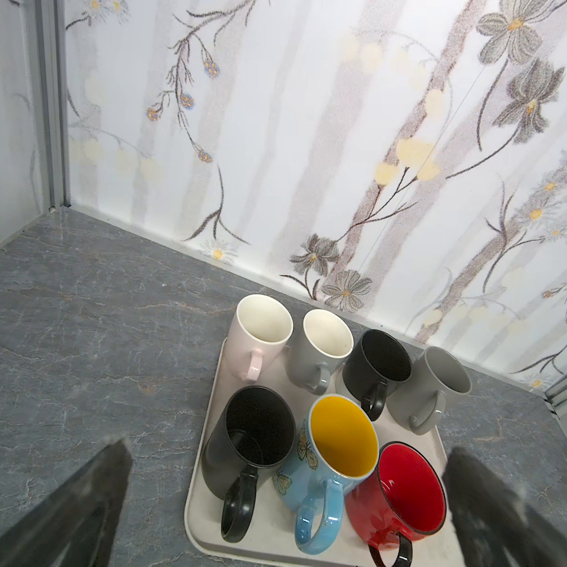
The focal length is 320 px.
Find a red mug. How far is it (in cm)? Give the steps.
Pixel: (393, 514)
Edge pixels: (365, 542), (430, 464)
Size in pixels = √((430 − 365)² + (542 − 464)²) = 102 px
Physical size ≈ 11.1 cm
Distance = focal length × physical size ÷ size in pixels = 320 × 11.1 ÷ 102 = 34.8 cm
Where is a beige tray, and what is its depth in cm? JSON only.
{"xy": [267, 544], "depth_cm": 33.3}
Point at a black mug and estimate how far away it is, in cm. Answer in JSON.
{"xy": [368, 367], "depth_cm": 44.0}
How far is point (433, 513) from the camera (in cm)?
34.3
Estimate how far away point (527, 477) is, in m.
0.54
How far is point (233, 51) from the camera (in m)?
0.46
